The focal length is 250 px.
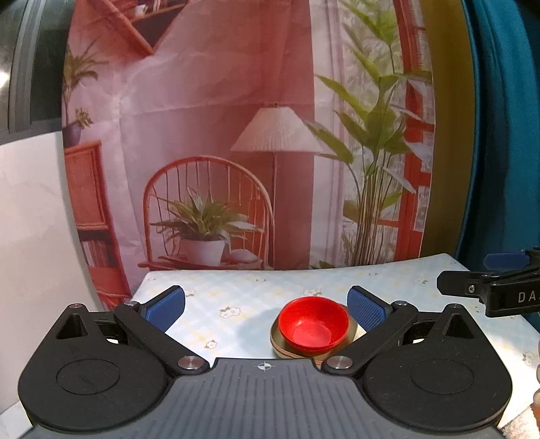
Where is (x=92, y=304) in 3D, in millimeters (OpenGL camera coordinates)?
(-739, -337, -867)

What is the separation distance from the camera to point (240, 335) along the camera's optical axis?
0.418 metres

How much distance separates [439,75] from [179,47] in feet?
2.418

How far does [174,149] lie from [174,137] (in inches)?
1.24

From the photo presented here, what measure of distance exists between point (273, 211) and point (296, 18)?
0.541 metres

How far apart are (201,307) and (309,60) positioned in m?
0.637

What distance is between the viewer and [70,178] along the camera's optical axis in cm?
64.7

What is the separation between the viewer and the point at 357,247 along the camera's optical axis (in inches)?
27.54

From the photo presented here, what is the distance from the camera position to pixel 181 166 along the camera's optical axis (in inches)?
26.08

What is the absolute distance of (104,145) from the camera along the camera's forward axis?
2.012 ft

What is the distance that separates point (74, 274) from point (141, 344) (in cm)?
103.7

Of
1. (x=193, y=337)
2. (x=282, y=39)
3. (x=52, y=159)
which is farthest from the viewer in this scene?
(x=52, y=159)

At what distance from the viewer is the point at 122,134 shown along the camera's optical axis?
2.009ft

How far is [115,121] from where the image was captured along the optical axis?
1.933ft

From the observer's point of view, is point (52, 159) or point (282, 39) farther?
point (52, 159)

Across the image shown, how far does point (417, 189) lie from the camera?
621 mm

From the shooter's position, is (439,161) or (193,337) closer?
(193,337)

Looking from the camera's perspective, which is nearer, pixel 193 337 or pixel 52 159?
pixel 193 337

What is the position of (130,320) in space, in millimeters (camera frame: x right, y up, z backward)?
(-49, -34, -78)

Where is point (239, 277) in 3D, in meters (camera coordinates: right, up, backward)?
(-0.064, -0.128, -0.634)

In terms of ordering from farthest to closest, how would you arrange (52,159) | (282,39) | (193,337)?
(52,159) > (282,39) > (193,337)

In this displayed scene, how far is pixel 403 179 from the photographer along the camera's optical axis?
2.026 feet

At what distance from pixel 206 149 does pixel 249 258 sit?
332 millimetres
